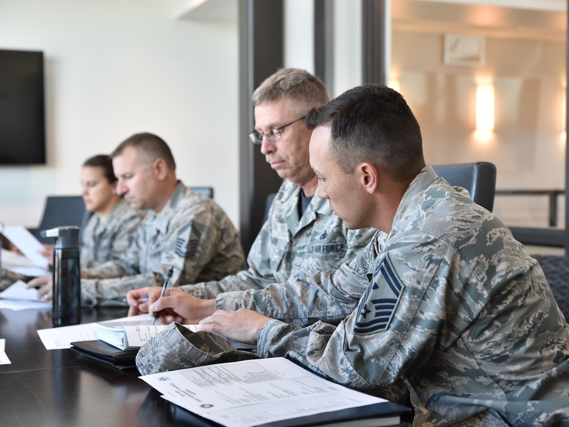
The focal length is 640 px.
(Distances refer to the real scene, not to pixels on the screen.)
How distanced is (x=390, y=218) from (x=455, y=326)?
266 millimetres

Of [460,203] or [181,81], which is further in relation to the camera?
[181,81]

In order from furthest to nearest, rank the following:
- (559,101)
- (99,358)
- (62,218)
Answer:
(62,218)
(559,101)
(99,358)

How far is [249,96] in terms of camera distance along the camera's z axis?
3.65m

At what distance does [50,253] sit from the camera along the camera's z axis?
2862 mm

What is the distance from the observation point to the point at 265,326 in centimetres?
124

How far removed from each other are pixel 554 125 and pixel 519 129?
1.13 ft

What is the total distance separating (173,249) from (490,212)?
1384mm

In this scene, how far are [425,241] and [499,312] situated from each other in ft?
0.54

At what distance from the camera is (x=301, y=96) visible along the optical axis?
77.4 inches

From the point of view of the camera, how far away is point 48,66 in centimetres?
507

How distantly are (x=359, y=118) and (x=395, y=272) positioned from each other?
1.02 feet

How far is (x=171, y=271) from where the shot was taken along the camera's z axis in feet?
5.59

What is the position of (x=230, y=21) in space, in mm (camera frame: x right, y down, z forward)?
(-470, -1678, 5602)

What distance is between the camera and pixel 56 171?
16.8 feet

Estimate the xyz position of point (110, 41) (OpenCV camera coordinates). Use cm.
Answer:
(-141, -140, 522)

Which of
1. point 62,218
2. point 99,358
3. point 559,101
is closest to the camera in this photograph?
point 99,358

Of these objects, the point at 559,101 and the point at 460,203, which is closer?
the point at 460,203

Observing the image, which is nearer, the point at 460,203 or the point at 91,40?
the point at 460,203

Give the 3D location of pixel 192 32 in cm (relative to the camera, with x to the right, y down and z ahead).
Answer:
(-79, -155, 550)

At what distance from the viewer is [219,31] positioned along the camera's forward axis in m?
5.60

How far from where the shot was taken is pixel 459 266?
0.99 metres

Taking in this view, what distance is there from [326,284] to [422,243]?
57 centimetres
